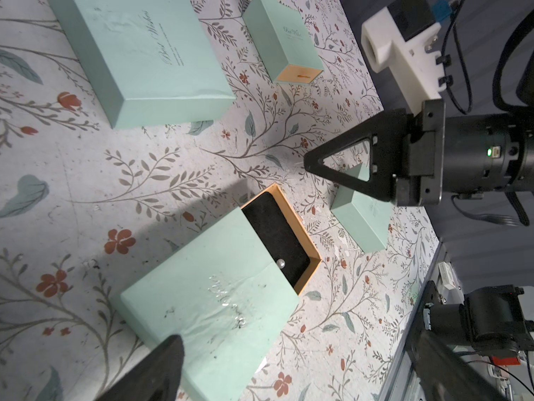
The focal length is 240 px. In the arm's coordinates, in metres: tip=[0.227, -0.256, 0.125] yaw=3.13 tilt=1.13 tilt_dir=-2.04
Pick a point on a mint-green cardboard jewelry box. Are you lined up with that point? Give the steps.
Mint-green cardboard jewelry box: pixel (361, 213)
Where the gripper would land if it went straight down: (214, 344)
Error right in the image ≈ 0.184 m
Error up in the image ≈ 0.146 m
Image right, in the arm's axes = (cos(yaw), sin(yaw)) = (cos(3.13), sin(3.13)) = (-1.000, 0.012)
Image up, in the arm's axes = (-sin(yaw), cos(yaw)) = (-0.012, -1.000)
Move = error right * image right + error up * image up = 0.184 * (-1.000, 0.012) + 0.146 * (-0.012, -1.000) = (-0.186, -0.144) m
Target = tip + move = (0.227, -0.256) + (-0.186, -0.144) = (0.041, -0.400) m
Length of the move = sqrt((-0.186)^2 + (-0.144)^2) = 0.235 m
Lined up (within 0.02 m)? 0.235 >= 0.02, so no
